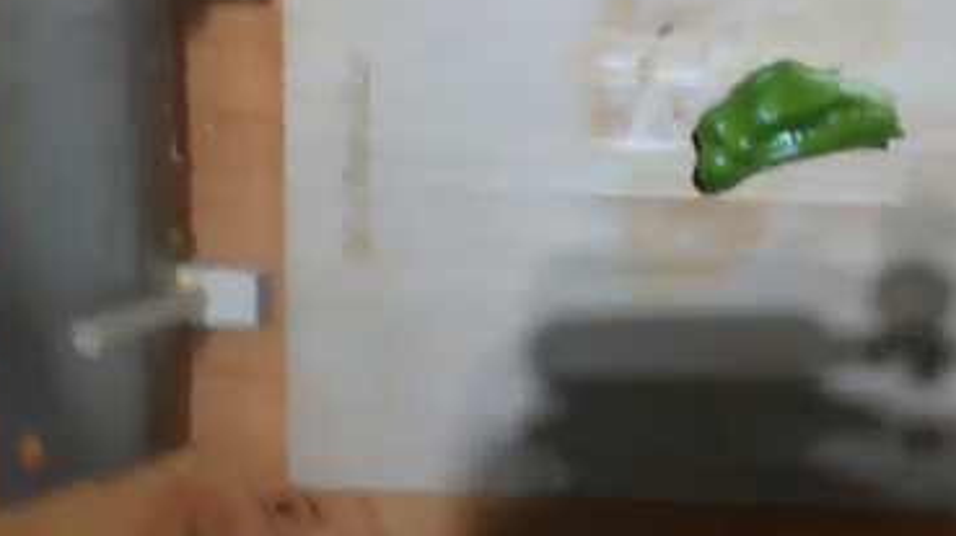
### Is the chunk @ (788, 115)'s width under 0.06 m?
Yes

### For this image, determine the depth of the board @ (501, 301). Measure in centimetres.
~42.4 cm

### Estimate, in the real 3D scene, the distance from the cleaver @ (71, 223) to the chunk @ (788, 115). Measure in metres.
~0.235 m

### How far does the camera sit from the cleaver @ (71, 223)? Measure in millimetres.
~373 mm

